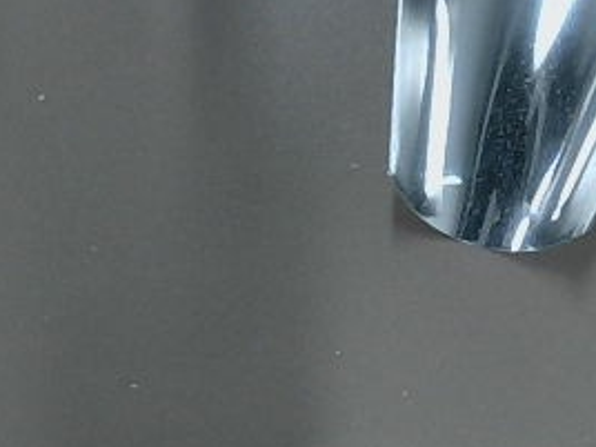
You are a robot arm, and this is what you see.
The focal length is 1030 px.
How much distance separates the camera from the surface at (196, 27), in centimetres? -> 36.7 cm.
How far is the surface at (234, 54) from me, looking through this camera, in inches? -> 14.4 in.
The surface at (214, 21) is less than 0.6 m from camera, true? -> Yes.
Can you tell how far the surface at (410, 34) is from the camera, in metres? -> 0.328 m.
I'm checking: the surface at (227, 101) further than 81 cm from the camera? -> No.
